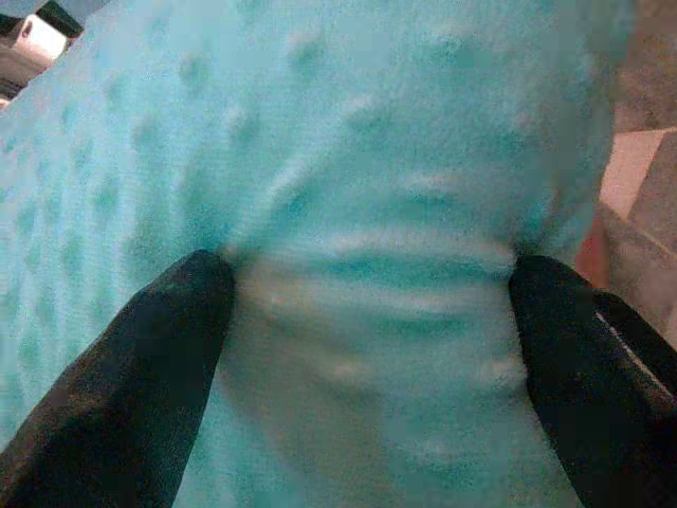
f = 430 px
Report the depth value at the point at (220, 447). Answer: approximately 3.8 inches
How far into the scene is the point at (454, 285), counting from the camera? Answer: approximately 3.2 inches
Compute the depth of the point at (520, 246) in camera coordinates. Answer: approximately 3.6 inches
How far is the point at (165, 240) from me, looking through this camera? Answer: approximately 4.0 inches
